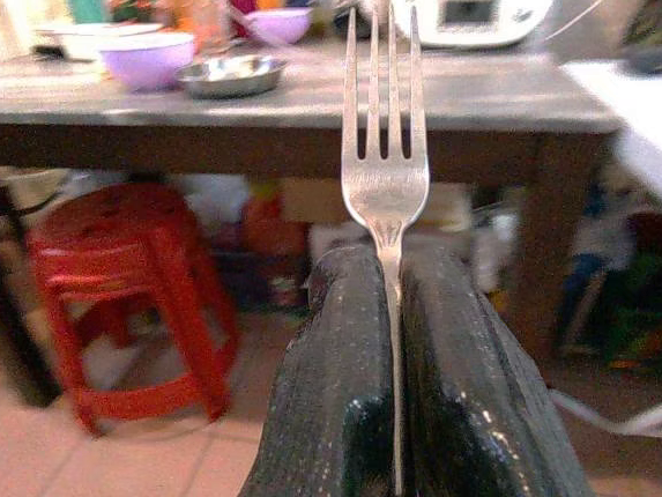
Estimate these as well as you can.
farther from camera: the point at (207,387) than the silver metal fork at (386,186)?
[A] Yes [B] No
[A] Yes

farther from camera: the point at (41,253) than the point at (632,149)?
[A] Yes [B] No
[A] Yes

farther from camera: the point at (177,304) than the point at (444,103)?
[A] No [B] Yes
[B] Yes

farther from camera: the point at (335,235) than the point at (645,83)?
[A] No [B] Yes
[B] Yes

distance the silver metal fork at (386,186) and the point at (335,235)
[A] 74in [B] 22in [C] 137in [D] 40in
[D] 40in

Roughly how far is the point at (632,149) from the point at (177,304) in the actual scene?
[A] 65in [B] 31in [C] 139in
[B] 31in

